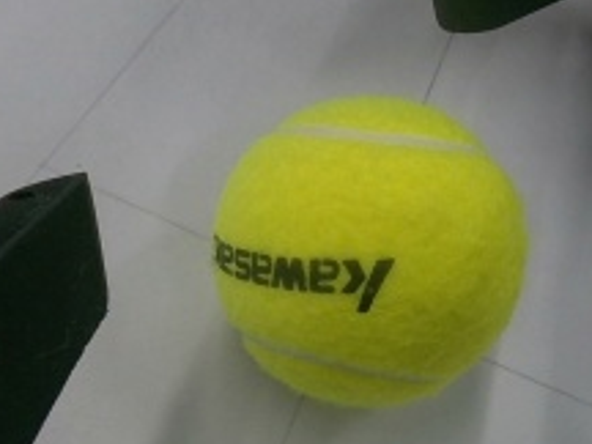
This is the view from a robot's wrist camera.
Please compute the straight-line distance between the point at x=349, y=228 and the point at x=297, y=248. I need it in inches.
-> 0.4 inches
Is the point at x=549, y=80 farther from the camera than the point at x=198, y=393, or is it the other way around?
Options: the point at x=198, y=393 | the point at x=549, y=80
-> the point at x=549, y=80
hey which is further back, the point at x=563, y=220 or the point at x=420, y=53
Options: the point at x=420, y=53 | the point at x=563, y=220
-> the point at x=420, y=53
Estimate how far from the lens the point at x=297, y=248 is.
Options: 4.0 inches | 1.9 inches | 0.9 inches | 0.4 inches
-> 4.0 inches
How far back from the lens is the point at x=349, y=228?
Options: 2.1 inches | 7.5 inches | 3.9 inches | 1.1 inches
-> 3.9 inches
Camera-to-point at x=557, y=187 range?
Options: 7.8 inches | 5.2 inches | 2.4 inches | 3.5 inches
-> 7.8 inches
Give the 3D distance separating the point at x=420, y=53 and the point at x=563, y=220.
Options: 3.2 inches | 1.8 inches
-> 3.2 inches
